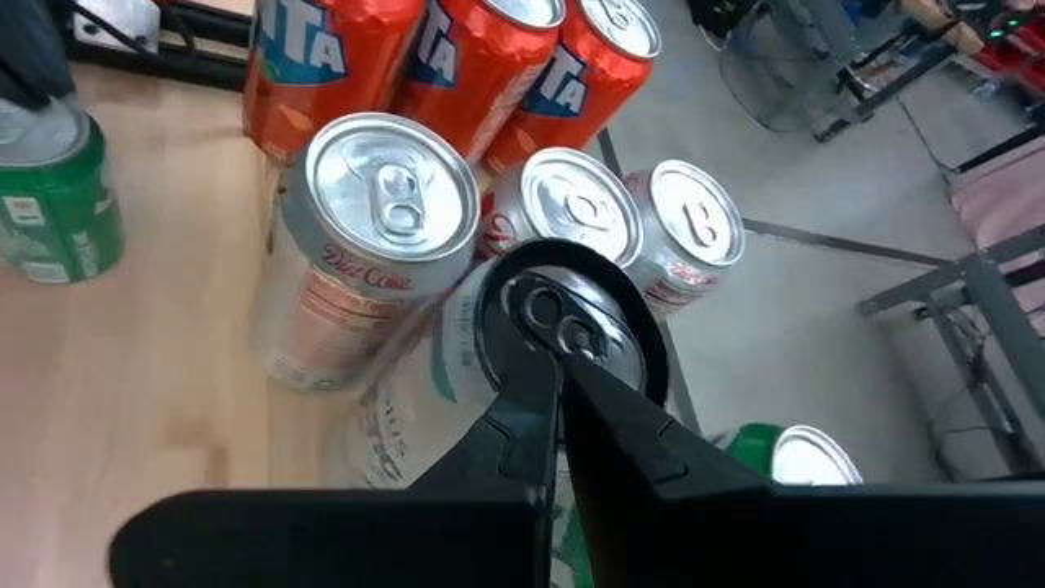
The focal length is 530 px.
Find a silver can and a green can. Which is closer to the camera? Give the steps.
Silver can: pixel (688, 209), depth ≈ 23.0 cm
Green can: pixel (59, 211), depth ≈ 26.9 cm
Compare the depths: 23.0 < 26.9
Closer: silver can
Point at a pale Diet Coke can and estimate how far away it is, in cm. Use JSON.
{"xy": [557, 196], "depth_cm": 19.5}
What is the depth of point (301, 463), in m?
0.355
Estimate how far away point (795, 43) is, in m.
2.923
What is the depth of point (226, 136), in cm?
42.9
